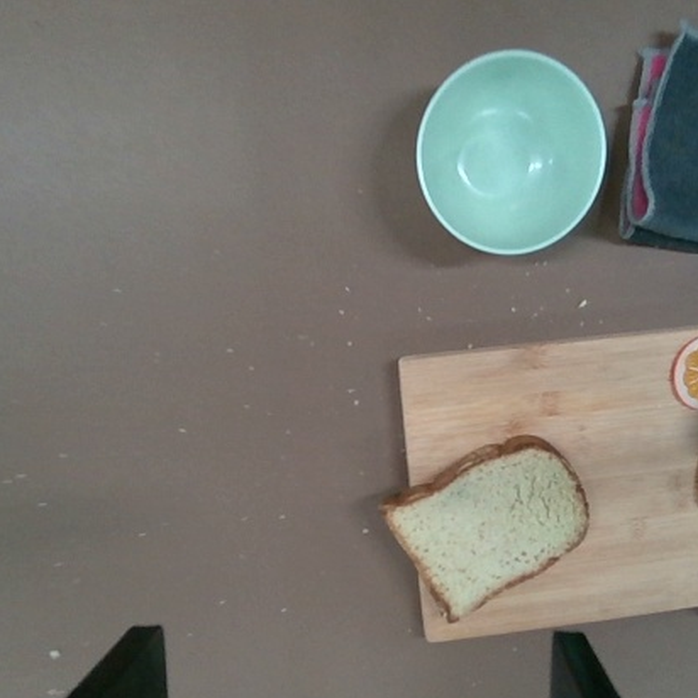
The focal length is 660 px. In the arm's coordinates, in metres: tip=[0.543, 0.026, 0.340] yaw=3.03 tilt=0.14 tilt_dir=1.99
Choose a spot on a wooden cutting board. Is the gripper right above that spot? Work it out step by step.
Wooden cutting board: at (597, 397)
Going straight down, the gripper lands at: (357, 383)
Error right in the picture ~ 0.180 m
Error up in the picture ~ -0.012 m
Picture right, in the arm's axes = (cos(yaw), sin(yaw)) = (cos(3.03), sin(3.03)) = (-0.994, 0.111)
Picture up, in the arm's axes = (-sin(yaw), cos(yaw)) = (-0.111, -0.994)
Move = error right * picture right + error up * picture up = 0.180 * (-0.994, 0.111) + (-0.012) * (-0.111, -0.994) = (-0.178, 0.032) m
Goal = tip + move = (0.543, 0.026) + (-0.178, 0.032) = (0.365, 0.058) m
Distance to move = sqrt((-0.178)**2 + 0.032**2) = 0.181 m
Lined up (within 0.02 m)? 0.181 >= 0.02, so no
